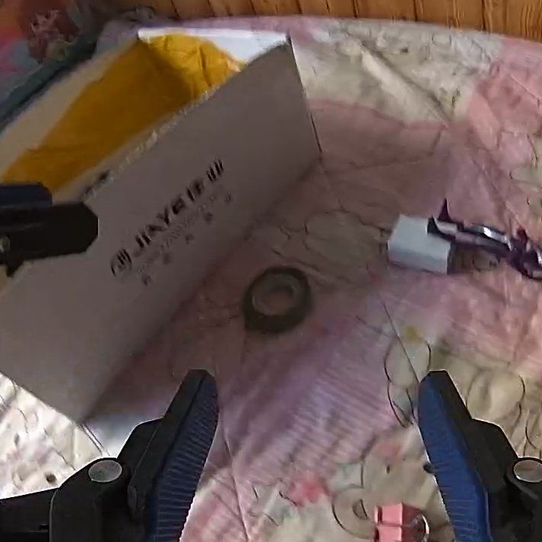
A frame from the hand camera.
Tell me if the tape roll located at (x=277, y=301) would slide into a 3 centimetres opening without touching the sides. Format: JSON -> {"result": false}
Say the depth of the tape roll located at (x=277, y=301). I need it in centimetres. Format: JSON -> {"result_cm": 31.8}
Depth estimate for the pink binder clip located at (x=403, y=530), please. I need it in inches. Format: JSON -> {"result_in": 7.9}
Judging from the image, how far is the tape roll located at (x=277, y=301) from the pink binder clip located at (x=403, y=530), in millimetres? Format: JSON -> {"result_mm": 172}
